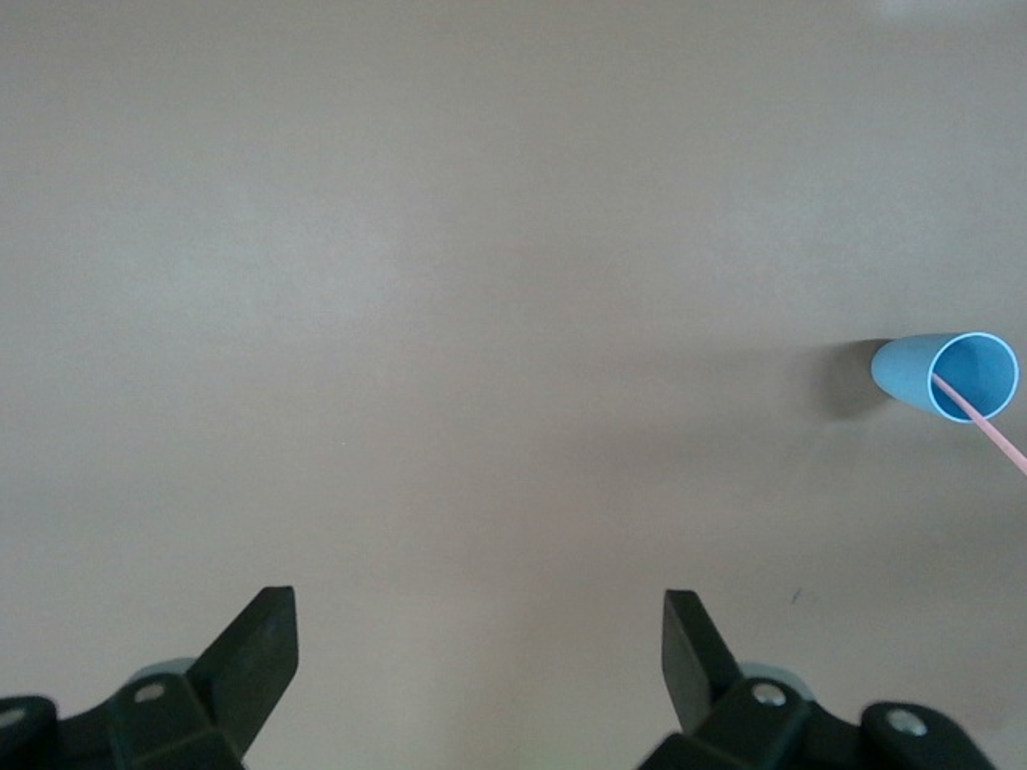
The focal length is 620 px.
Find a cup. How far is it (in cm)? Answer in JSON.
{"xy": [947, 374], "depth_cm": 59.1}
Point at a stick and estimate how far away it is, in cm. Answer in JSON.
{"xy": [992, 432], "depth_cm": 48.3}
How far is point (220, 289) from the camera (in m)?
0.591
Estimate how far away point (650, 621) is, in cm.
65.5
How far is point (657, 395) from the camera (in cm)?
61.9
